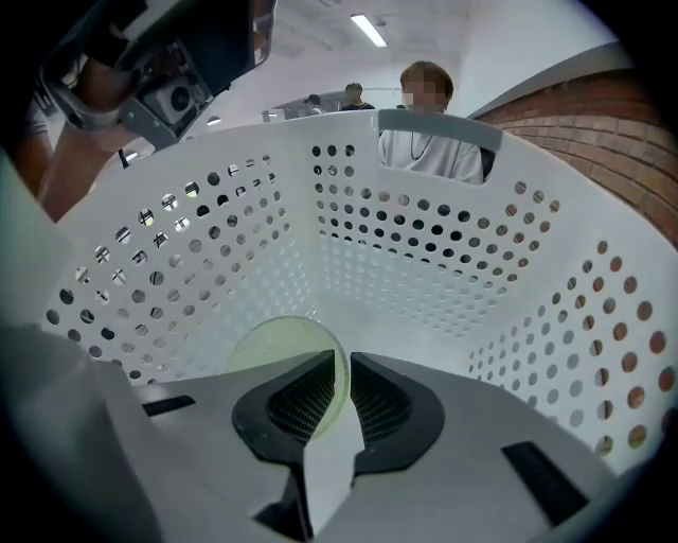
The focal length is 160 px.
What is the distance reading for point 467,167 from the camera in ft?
1.591

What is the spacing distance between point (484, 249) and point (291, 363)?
0.162 m

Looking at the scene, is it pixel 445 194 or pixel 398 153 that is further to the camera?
pixel 398 153

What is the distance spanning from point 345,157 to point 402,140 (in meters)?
0.823

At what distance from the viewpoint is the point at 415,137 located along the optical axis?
576 mm

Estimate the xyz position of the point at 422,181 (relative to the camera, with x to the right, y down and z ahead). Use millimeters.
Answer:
(59, -66, 100)

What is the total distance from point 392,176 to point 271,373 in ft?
0.489

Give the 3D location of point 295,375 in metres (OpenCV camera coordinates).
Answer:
(-0.022, 0.050, 0.070)

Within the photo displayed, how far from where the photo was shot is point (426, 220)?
0.116 metres

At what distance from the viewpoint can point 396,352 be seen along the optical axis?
0.206m

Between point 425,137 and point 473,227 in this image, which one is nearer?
point 473,227

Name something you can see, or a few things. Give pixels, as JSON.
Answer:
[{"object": "white perforated basket", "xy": [424, 245]}]

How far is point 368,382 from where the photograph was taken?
0.079m

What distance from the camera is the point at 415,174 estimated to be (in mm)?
98

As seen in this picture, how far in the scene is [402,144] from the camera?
645 mm

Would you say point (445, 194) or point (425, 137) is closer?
point (445, 194)

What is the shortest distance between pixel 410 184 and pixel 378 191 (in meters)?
0.026

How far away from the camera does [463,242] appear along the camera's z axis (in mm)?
109
